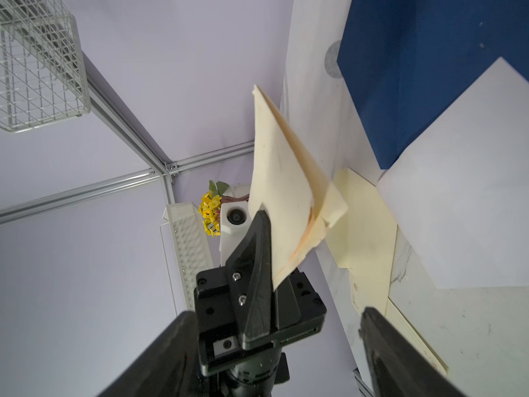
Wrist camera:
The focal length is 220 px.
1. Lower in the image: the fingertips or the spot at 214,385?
The spot at 214,385.
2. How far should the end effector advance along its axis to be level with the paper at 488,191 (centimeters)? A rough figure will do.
9 centimeters.
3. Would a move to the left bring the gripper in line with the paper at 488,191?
No.
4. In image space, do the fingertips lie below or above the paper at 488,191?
Below.
